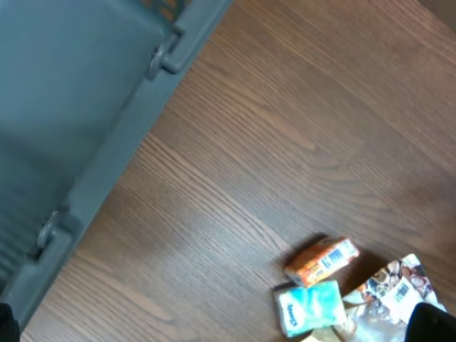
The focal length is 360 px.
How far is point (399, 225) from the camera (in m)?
0.471
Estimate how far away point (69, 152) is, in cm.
41.2
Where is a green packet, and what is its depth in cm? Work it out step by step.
Location: (310, 307)
Edges: (279, 314), (340, 299)
Apparent size = √((340 − 279)² + (314 − 299)²) = 63 px
Physical size ≈ 7.6 cm
Distance = focal length × physical size ÷ apparent size = 360 × 7.6 ÷ 63 = 43.4 cm
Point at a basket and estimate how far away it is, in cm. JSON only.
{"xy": [4, 92], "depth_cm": 40.7}
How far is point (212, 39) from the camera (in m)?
0.459
